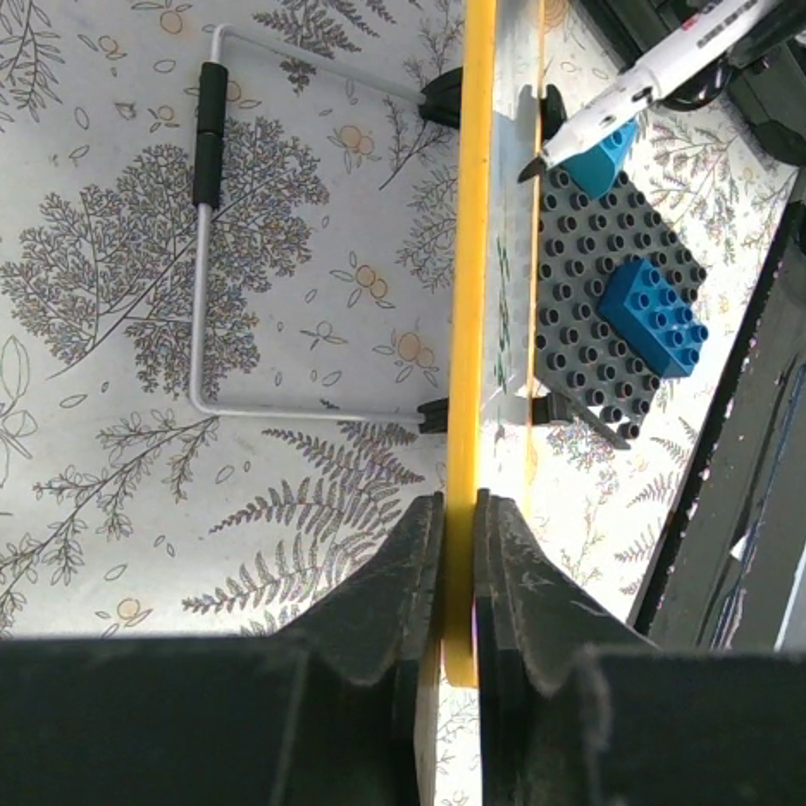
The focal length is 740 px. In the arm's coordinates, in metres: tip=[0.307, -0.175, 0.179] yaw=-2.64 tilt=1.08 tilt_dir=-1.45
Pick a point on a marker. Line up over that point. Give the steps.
Marker: pixel (639, 81)
Going straight down, the gripper lands at: (223, 497)
Offset right in the picture ~ 0.030 m
Offset up in the picture ~ 0.093 m
Picture right, in the arm's axes = (cos(yaw), sin(yaw)) = (cos(-2.64), sin(-2.64)) = (-0.877, -0.481)
Picture up, in the arm's axes = (-sin(yaw), cos(yaw)) = (0.481, -0.877)
Move = offset right * picture right + offset up * picture up = 0.030 * (-0.877, -0.481) + 0.093 * (0.481, -0.877) = (0.018, -0.096) m
Target = tip + move = (0.307, -0.175) + (0.018, -0.096) = (0.325, -0.271) m
Length of the move = sqrt(0.018**2 + (-0.096)**2) = 0.098 m
Lined up before the move (within 0.02 m)? 0.098 >= 0.02, so no
